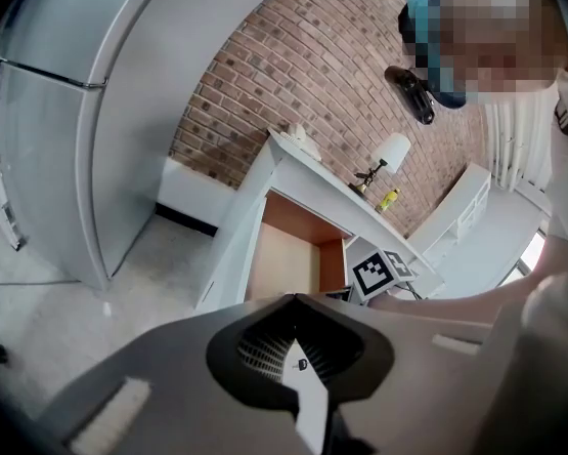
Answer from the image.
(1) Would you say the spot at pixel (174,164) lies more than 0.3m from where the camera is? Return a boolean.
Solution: True
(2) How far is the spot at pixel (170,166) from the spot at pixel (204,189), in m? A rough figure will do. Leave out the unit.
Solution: 0.22
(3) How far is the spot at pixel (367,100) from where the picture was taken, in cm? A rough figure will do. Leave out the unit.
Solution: 63
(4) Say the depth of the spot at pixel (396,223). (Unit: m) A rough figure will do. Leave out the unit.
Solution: 1.34
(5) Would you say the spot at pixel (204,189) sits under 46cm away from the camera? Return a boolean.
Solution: False
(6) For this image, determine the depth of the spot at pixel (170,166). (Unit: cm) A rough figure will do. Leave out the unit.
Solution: 68
